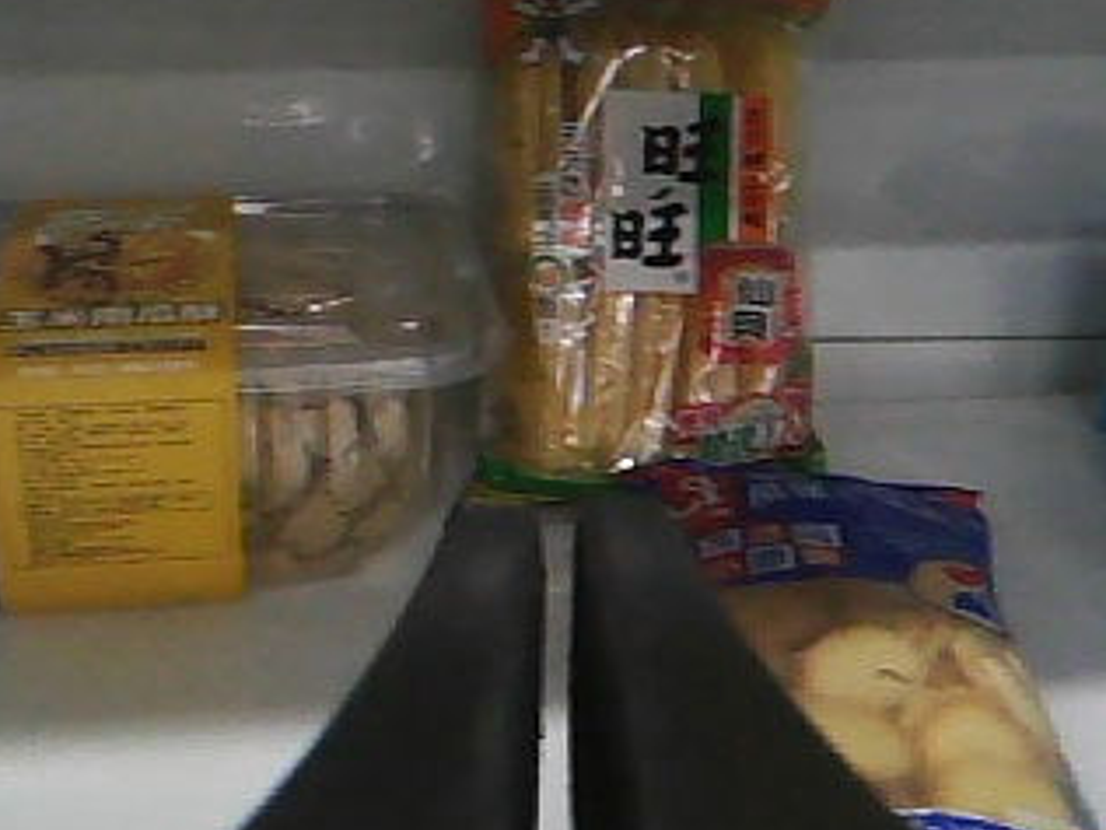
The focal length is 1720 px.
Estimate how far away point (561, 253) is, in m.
0.598
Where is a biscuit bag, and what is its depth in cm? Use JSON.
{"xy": [645, 71], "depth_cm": 60.0}
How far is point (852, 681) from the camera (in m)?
0.458
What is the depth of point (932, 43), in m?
0.673
